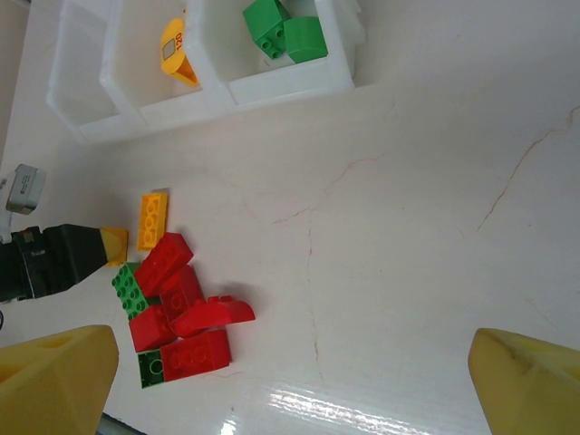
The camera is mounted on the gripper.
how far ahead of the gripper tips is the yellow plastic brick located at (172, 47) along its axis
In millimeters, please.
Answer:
340
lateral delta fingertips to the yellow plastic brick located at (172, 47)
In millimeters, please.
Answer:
126 to the left
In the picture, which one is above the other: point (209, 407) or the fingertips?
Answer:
the fingertips
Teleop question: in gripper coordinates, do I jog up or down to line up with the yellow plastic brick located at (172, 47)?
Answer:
up
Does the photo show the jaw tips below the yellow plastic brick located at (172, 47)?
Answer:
yes
